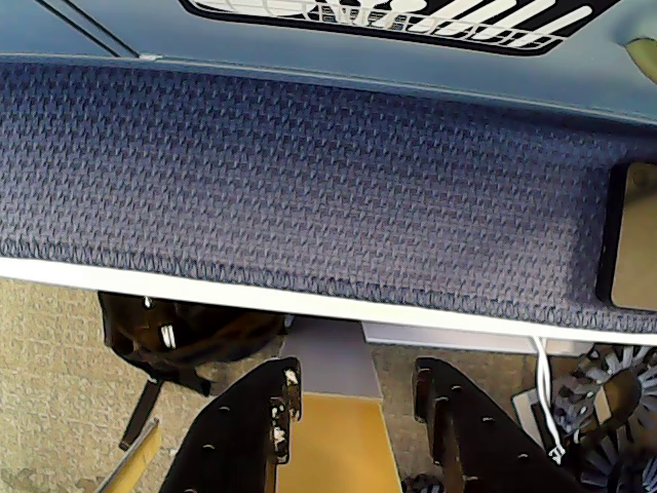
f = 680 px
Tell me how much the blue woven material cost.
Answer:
I can't tell its price from the photo.
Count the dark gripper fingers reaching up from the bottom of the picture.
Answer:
Two fingers
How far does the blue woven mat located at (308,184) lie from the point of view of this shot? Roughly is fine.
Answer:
25 cm
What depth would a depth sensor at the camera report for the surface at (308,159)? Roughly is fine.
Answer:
25 cm
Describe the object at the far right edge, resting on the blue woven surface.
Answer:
A flat, dark-edged object with rounded corners
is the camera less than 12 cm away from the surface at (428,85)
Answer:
no
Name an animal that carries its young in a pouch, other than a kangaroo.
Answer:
A koala carries its young in a pouch.
